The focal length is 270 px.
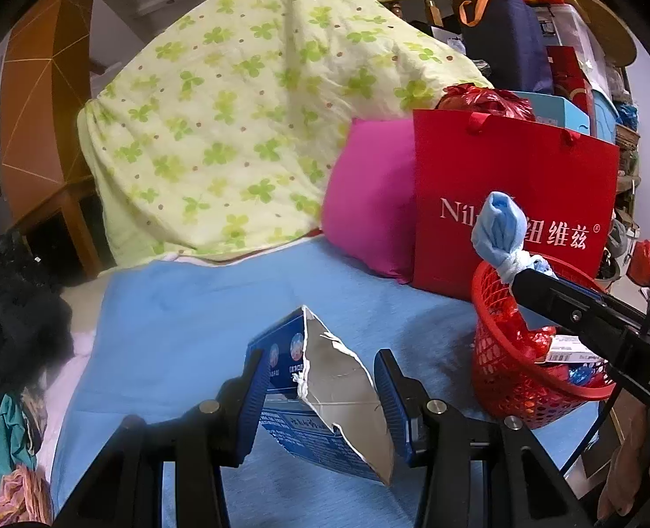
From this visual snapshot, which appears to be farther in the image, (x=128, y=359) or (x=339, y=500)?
(x=128, y=359)

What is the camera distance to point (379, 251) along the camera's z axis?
1.783 feet

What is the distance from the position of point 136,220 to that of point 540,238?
121.5 cm

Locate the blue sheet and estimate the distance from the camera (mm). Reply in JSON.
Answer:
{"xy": [187, 318], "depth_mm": 530}

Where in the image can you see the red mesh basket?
(491, 292)

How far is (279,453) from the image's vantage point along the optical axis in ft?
0.819

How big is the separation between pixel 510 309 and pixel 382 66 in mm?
685

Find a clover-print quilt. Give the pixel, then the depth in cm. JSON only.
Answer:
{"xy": [241, 130], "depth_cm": 90.2}

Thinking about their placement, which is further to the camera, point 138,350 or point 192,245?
point 192,245

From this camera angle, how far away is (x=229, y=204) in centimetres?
90.7

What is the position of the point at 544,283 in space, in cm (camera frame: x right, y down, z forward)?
(10.2, 0.6, 9.4)

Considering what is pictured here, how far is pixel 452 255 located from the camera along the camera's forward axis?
1.346ft

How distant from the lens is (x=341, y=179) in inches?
25.77

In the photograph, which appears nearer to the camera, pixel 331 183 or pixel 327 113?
pixel 331 183

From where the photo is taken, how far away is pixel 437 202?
388 mm

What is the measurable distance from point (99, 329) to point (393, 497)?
2.371 feet

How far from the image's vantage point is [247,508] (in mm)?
186

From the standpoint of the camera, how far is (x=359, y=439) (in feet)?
0.316

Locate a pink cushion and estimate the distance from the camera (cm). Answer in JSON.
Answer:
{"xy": [368, 200], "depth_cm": 53.9}

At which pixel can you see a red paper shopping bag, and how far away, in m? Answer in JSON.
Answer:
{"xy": [516, 193], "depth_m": 0.285}

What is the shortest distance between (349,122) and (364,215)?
1.303 feet

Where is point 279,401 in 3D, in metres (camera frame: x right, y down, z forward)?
(-0.019, 0.059, 0.103)
